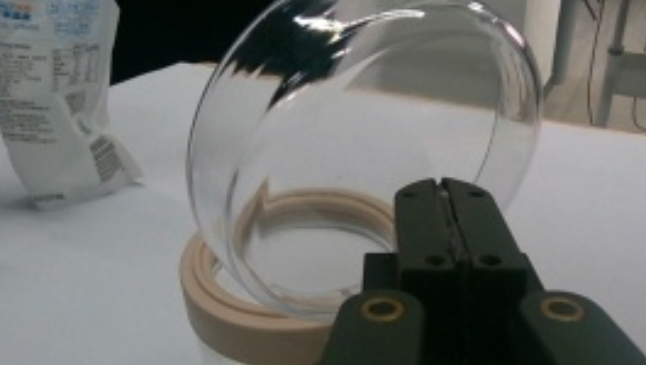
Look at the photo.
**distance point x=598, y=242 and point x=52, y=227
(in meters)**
0.359

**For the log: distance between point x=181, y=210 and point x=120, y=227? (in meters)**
0.040

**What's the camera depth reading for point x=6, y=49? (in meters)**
0.362

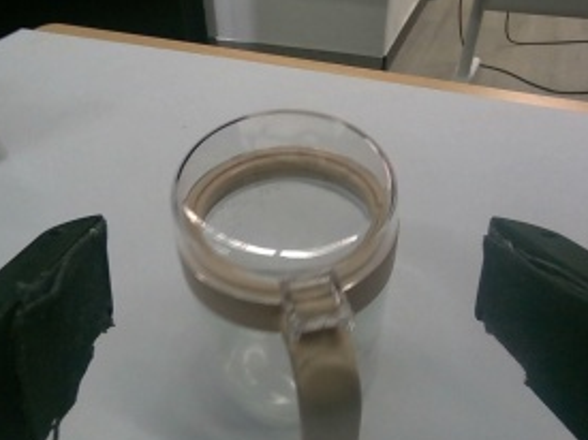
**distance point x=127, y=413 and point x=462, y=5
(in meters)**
2.364

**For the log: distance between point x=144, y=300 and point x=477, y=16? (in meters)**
1.609

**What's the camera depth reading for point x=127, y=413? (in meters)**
0.210

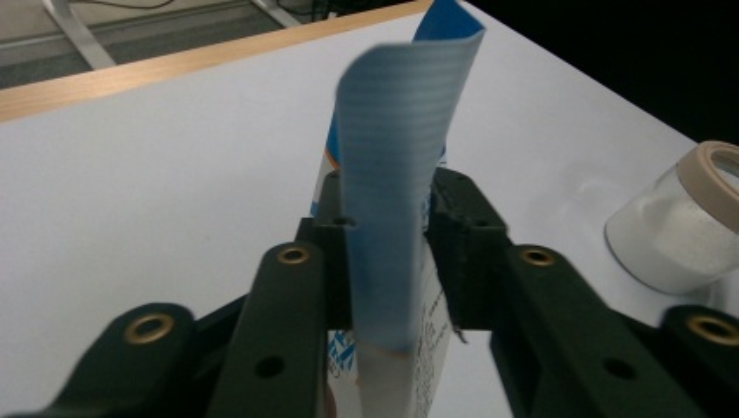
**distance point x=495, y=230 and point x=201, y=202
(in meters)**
0.218

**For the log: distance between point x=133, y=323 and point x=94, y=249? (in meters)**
0.193

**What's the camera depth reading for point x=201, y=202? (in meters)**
0.249

